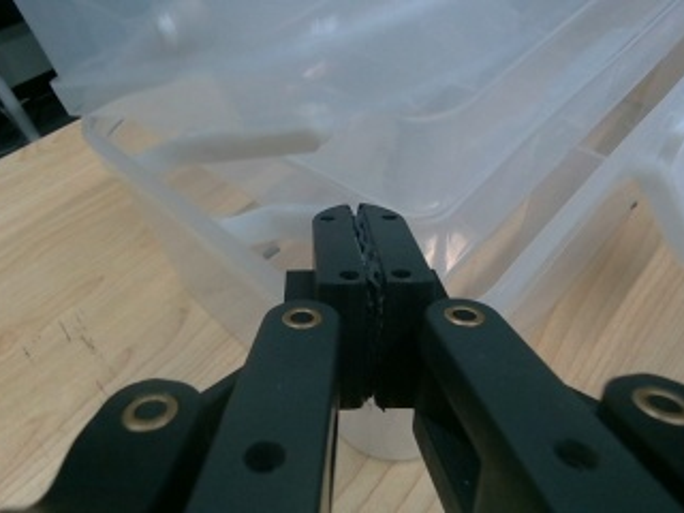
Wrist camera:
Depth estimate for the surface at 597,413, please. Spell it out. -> Six centimetres.
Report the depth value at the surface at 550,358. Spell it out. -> Twenty-one centimetres.
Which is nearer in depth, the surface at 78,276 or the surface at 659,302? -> The surface at 659,302.
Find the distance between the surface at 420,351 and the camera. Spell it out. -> Nine centimetres.
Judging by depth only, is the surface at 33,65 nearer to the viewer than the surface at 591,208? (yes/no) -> No.
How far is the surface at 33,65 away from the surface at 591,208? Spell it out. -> One hundred sixty-five centimetres.
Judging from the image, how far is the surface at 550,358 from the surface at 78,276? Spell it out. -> Twenty-six centimetres.
